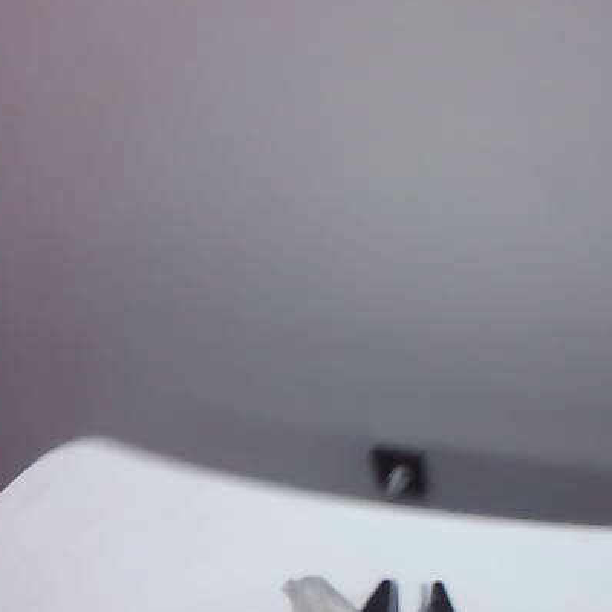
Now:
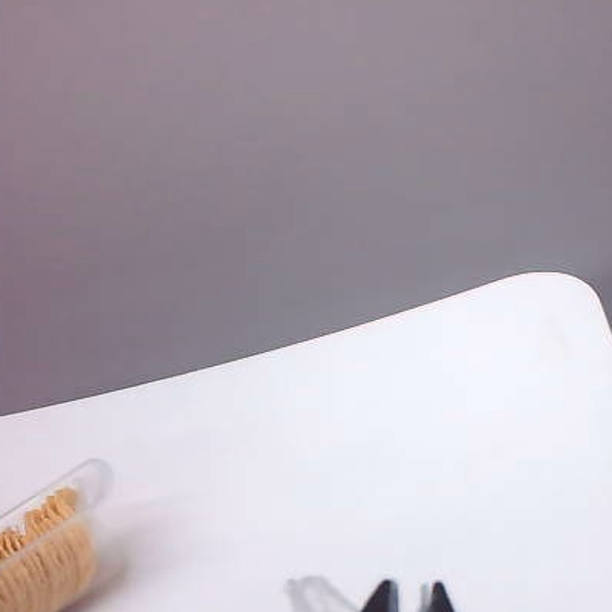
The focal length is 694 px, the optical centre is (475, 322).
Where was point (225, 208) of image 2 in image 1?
[479, 331]
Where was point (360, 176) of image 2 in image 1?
[599, 342]
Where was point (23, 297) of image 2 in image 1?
[301, 343]
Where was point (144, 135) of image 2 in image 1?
[440, 263]
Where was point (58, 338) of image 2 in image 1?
[313, 380]
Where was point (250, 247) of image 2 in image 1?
[486, 364]
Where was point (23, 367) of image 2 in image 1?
[278, 391]
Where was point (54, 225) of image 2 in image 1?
[346, 303]
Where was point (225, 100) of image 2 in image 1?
[513, 257]
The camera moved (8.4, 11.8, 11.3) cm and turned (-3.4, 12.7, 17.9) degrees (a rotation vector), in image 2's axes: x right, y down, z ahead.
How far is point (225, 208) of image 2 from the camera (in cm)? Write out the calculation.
Same point in image 1: (479, 331)
Lens distortion: small
Corrected for the turn = (479, 331) rotated by (3.4, -12.7, -17.9) degrees = (321, 313)
Parallax in y = 313 − 208 = 105 px
Pixels from centre = 313 − 322 = -9 px
Depth = (focal length × move down − pixels from centre × move ahead) / parallax = (694 × 11.8 − (-9) × 11.3) / 105 = (8189.2 − (-101.7)) / 105 = 8290.9 / 105 = 79.0 cm
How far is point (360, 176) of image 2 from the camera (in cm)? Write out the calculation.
Same point in image 1: (599, 342)
Lens distortion: small
Corrected for the turn = (599, 342) rotated by (3.4, -12.7, -17.9) degrees = (440, 286)
Parallax in y = 286 − 176 = 110 px
Pixels from centre = 286 − 322 = -36 px
Depth = (focal length × move down − pixels from centre × move ahead) / parallax = (694 × 11.8 − (-36) × 11.3) / 110 = (8189.2 − (-406.8)) / 110 = 8596 / 110 = 78.1 cm
